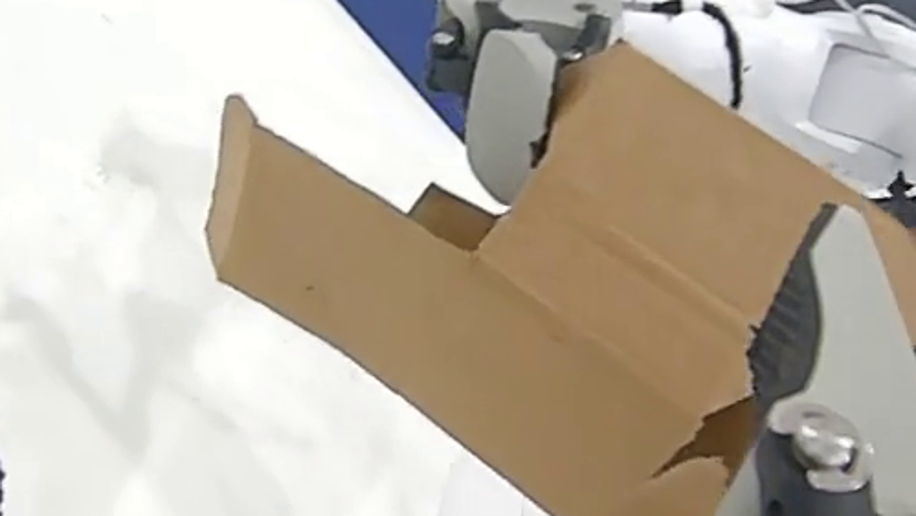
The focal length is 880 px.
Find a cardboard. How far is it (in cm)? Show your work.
Location: (571, 333)
Edges: (432, 419), (678, 78)
Size in the image = sqrt((678 - 432)**2 + (419 - 78)**2) = 420 px
Real size ~ 12.8 cm
Depth = focal length * real size / size in the image = 880 * 12.8 / 420 = 26.8 cm
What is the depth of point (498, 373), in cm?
26.4
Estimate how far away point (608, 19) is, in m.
0.331
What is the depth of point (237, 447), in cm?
44.6
